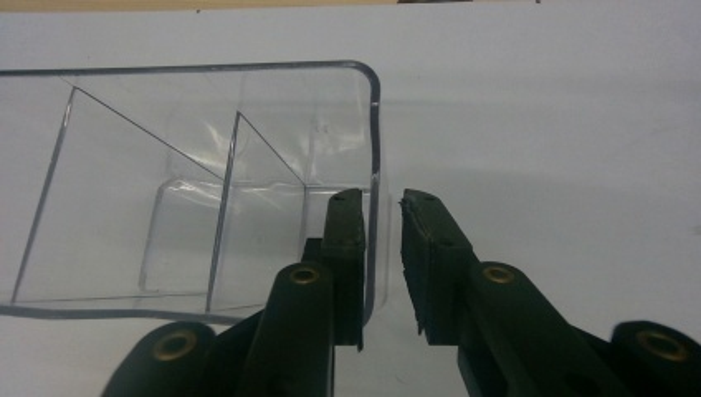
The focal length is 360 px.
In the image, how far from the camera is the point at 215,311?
174 millimetres

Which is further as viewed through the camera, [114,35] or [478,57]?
[114,35]

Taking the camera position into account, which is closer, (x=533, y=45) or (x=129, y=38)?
(x=533, y=45)

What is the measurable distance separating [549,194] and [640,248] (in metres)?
0.043

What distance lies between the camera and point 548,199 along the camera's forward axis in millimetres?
166

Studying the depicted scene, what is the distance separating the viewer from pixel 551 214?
0.538ft

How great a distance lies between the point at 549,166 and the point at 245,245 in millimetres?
153

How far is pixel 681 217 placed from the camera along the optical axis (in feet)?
0.511

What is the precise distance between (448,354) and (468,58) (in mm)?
147

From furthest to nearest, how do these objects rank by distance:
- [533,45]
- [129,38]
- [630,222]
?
[129,38] > [533,45] > [630,222]

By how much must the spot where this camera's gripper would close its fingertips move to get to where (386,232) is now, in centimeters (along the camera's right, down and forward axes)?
(0.9, 1.0, 6.2)

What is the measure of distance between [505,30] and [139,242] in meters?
0.226

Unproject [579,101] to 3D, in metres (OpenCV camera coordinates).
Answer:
(0.113, -0.047, 0.175)

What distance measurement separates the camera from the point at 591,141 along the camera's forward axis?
0.169 meters

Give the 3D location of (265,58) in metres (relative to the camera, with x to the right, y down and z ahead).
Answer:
(-0.050, -0.082, 0.212)

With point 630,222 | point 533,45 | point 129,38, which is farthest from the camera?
point 129,38

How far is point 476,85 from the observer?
185 mm

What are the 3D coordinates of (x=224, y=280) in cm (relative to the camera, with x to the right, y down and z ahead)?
(-6.2, 4.1, 17.8)

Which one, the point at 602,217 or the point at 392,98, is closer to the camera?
the point at 602,217

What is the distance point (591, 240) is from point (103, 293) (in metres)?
0.241

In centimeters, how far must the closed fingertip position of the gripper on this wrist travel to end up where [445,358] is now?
8.3

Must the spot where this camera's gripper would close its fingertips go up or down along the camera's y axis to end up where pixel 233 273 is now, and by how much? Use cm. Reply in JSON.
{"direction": "down", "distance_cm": 3.1}

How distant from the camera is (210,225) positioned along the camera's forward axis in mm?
188

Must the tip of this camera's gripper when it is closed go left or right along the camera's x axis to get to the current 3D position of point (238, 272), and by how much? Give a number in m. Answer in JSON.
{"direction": "left", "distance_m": 0.064}

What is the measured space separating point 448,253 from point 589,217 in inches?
4.84

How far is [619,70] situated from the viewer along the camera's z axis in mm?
176

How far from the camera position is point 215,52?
0.219 m
